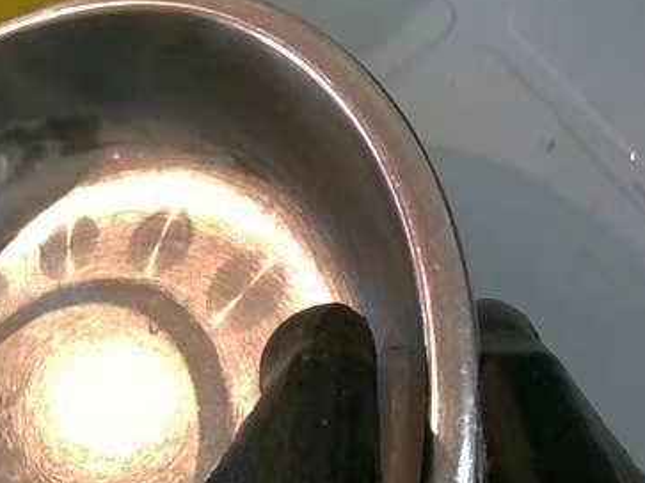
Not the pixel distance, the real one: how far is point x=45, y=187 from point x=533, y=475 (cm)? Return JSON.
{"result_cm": 13.4}
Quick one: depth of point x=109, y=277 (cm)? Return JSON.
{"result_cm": 14.8}
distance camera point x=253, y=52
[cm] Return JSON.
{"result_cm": 11.3}
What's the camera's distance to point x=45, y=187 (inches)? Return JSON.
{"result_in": 6.4}
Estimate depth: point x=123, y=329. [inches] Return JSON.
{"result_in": 5.5}
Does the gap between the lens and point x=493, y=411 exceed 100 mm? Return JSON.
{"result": false}
